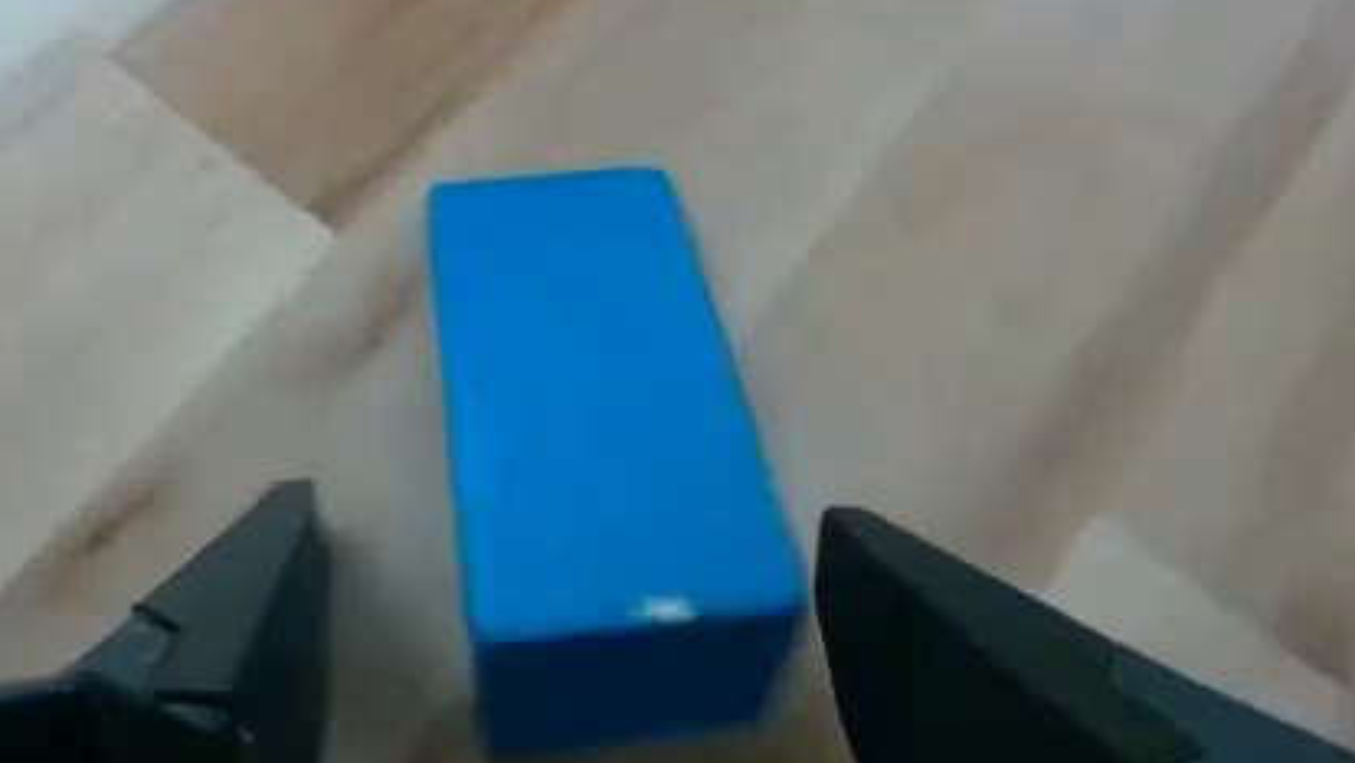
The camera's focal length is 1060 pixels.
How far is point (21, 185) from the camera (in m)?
0.12
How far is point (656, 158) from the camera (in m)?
0.13
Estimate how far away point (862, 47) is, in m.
0.14
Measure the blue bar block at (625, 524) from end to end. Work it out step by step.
True size ≈ 6.1 cm
Edge pixels: (584, 174), (651, 737)
Apparent size = √((651 - 584)² + (737 - 174)²) = 567 px
